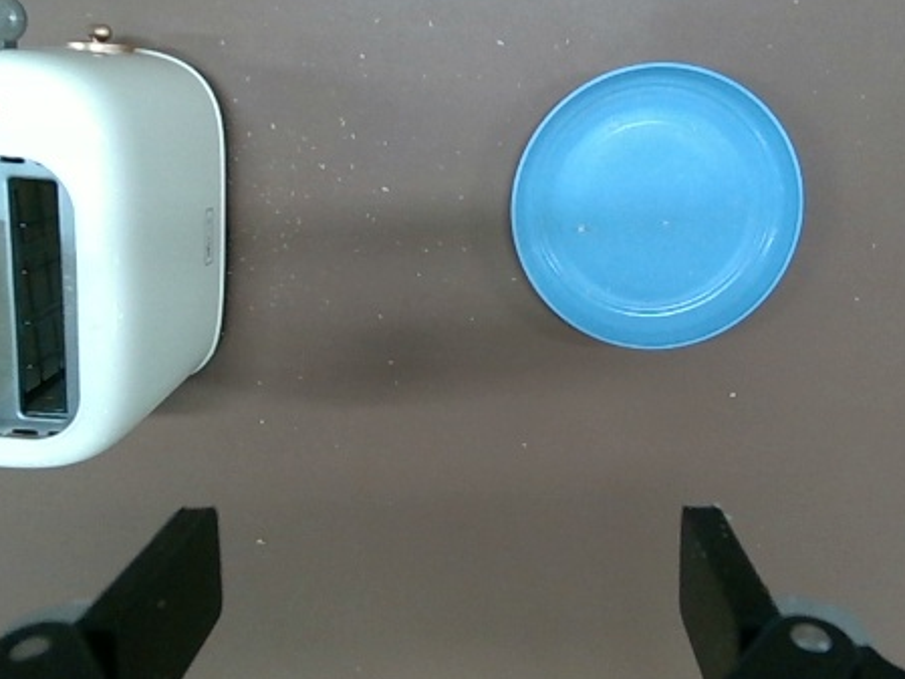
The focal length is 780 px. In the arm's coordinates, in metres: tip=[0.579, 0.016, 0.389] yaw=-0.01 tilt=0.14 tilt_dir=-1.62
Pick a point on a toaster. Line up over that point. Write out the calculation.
Toaster: pixel (85, 150)
Where the gripper would land: (490, 189)
Gap right in the image ≈ -0.197 m
Gap up in the image ≈ 0.053 m
Image right, in the arm's axes = (cos(yaw), sin(yaw)) = (cos(-0.01), sin(-0.01)) = (1.000, -0.010)
Image up, in the arm's axes = (-sin(yaw), cos(yaw)) = (0.010, 1.000)
Move = gap right × image right + gap up × image up = -0.197 × (1.000, -0.010) + 0.053 × (0.010, 1.000) = (-0.196, 0.055) m
Target = tip + move = (0.579, 0.016) + (-0.196, 0.055) = (0.383, 0.071) m
Length of the move = √((-0.196)² + 0.055²) = 0.204 m
Lined up before moving (within 0.02 m)? 0.204 ≥ 0.02, so no
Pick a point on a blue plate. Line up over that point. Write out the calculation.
Blue plate: pixel (660, 198)
Where the gripper would land: (490, 189)
Gap right in the image ≈ 0.118 m
Gap up in the image ≈ -0.008 m
Image right, in the arm's axes = (cos(yaw), sin(yaw)) = (cos(-0.01), sin(-0.01)) = (1.000, -0.010)
Image up, in the arm's axes = (-sin(yaw), cos(yaw)) = (0.010, 1.000)
Move = gap right × image right + gap up × image up = 0.118 × (1.000, -0.010) + (-0.008) × (0.010, 1.000) = (0.118, -0.009) m
Target = tip + move = (0.579, 0.016) + (0.118, -0.009) = (0.697, 0.007) m
Length of the move = √(0.118² + (-0.009)²) = 0.118 m
Lined up before moving (within 0.02 m)? 0.118 ≥ 0.02, so no
